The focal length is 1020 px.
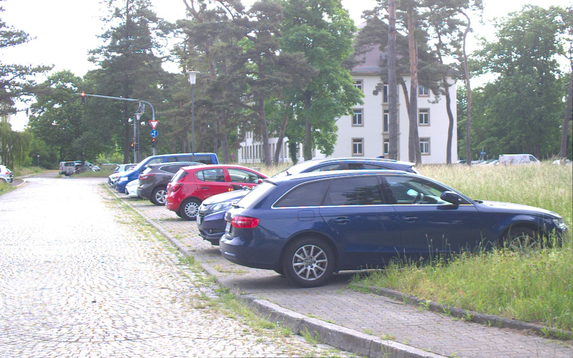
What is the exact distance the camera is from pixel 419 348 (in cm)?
836

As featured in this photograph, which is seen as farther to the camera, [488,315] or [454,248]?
[454,248]

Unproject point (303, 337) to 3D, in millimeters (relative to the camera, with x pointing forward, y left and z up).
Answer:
(9701, -175, -1529)

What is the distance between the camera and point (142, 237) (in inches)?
842

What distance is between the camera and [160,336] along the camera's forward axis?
945 centimetres

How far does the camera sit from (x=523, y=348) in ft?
27.5

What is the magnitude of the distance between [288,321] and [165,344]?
5.37 ft

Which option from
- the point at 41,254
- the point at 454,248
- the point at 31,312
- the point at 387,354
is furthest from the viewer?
the point at 41,254

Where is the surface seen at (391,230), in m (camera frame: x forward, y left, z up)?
(12.81, -1.34, -0.69)

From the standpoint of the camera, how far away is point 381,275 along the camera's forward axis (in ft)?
39.0

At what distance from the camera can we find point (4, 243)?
65.3 feet

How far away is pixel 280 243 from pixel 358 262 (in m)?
1.02

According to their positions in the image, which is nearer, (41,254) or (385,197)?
(385,197)

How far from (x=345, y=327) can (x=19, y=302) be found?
13.9ft

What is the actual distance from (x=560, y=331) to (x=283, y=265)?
4.73 metres

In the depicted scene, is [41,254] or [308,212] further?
[41,254]

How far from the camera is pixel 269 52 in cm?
7063

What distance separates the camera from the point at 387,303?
36.4ft

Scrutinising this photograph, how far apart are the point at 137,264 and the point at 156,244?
169 inches

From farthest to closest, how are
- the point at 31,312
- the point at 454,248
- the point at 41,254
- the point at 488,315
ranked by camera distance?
the point at 41,254
the point at 454,248
the point at 31,312
the point at 488,315

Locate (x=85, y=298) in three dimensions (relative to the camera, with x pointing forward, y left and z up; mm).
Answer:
(12158, 2369, -1450)

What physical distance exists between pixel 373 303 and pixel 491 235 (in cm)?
259

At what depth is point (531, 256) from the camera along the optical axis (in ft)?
37.5
